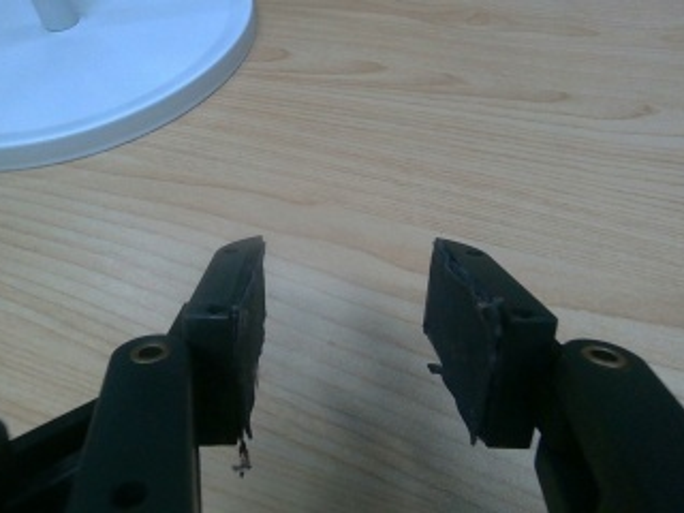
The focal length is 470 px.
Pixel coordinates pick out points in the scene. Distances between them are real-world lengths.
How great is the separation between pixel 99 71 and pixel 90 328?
0.137 metres

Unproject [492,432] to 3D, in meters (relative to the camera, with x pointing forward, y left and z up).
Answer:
(0.079, -0.025, -0.029)

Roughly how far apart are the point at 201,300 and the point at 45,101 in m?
0.184

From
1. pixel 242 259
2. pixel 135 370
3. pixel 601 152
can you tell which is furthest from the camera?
pixel 601 152

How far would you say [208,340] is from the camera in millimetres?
73

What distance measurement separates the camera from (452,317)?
3.50 inches

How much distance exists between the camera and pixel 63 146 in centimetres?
18.6

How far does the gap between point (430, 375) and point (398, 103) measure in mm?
128

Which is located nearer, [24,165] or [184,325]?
[184,325]

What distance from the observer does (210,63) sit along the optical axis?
213 millimetres

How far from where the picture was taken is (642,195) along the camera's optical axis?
18.2 cm

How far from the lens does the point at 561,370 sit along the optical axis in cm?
7.0

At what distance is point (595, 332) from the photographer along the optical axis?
0.148 m

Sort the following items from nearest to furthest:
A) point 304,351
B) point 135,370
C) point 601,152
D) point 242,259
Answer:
1. point 135,370
2. point 242,259
3. point 304,351
4. point 601,152

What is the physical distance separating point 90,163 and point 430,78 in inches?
6.29

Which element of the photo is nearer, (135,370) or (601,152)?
(135,370)

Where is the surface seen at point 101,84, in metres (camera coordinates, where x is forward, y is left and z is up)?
(0.207, 0.112, 0.081)

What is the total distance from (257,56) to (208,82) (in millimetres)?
36

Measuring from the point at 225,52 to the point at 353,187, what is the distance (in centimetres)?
10.0

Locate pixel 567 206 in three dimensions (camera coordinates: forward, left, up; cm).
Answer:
(17.8, -8.2, 1.8)

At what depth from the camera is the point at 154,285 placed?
155 millimetres

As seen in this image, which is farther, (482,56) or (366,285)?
(482,56)

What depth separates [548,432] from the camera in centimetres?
7.2
